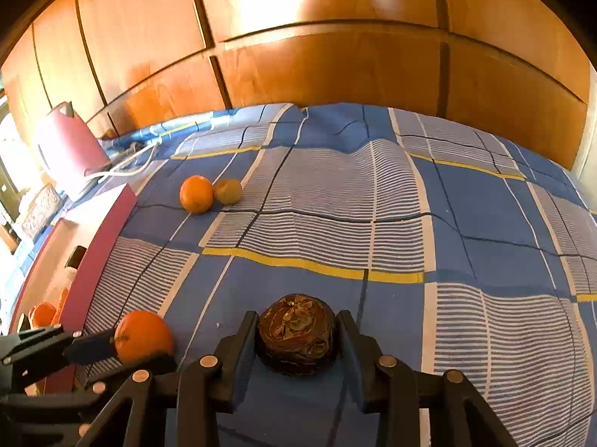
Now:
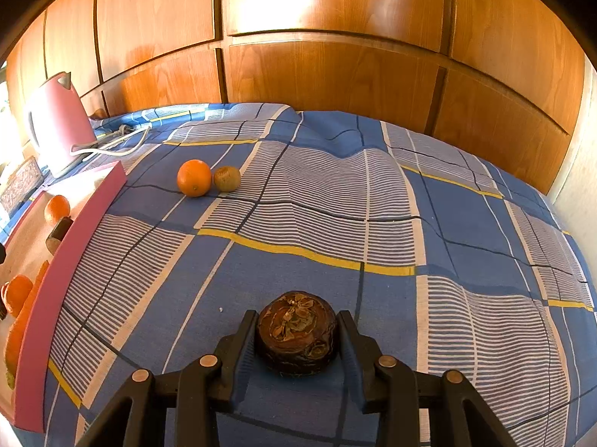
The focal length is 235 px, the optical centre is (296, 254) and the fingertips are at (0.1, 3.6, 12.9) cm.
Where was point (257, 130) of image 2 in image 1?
[259, 135]
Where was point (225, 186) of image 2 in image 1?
[227, 200]
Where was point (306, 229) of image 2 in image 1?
[308, 238]
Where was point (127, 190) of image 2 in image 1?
[138, 211]
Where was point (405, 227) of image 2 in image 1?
[414, 226]
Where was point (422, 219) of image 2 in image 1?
[433, 216]
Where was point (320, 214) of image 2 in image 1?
[323, 219]
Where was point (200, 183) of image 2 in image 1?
[201, 200]
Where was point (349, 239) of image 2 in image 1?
[353, 245]
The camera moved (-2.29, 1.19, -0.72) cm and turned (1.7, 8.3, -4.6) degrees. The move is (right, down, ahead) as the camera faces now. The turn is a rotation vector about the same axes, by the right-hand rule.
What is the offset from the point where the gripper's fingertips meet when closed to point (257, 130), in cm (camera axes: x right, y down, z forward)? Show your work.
Same point in image 1: (259, 135)
Lens distortion: too large to triangulate
Depth ≈ 27.9 cm
Right of the camera ≈ -5.3 cm
Down from the camera ≈ -16.7 cm
Offset = (right, down, depth) − fingertips = (-5.3, -16.7, 27.9) − (0.1, 3.6, 12.9) = (-5.4, -20.3, 15.0) cm
Between the fingers? no
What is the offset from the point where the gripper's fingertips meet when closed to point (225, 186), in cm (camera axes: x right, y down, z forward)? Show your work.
Same point in image 1: (227, 200)
Lens distortion: small
Without the rotation = (227, 200) rotated by (-1.7, -8.3, 4.6) degrees = (193, 198)
Shift in x = 193 − 225 = -32 px
Pixels from centre = 193 − 296 = -103 px
Depth = (focal length × move right − pixels from centre × move ahead) ÷ shift = (235 × (-2.29) − (-103) × (-0.72)) ÷ (-32) = (-538.15 − 74.16) ÷ (-32) = -612.31 ÷ (-32) = 19.1 cm
Right of the camera ≈ -6.2 cm
Down from the camera ≈ -5.9 cm
Offset = (right, down, depth) − fingertips = (-6.2, -5.9, 19.1) − (0.1, 3.6, 12.9) = (-6.3, -9.5, 6.2) cm
Between the fingers? no
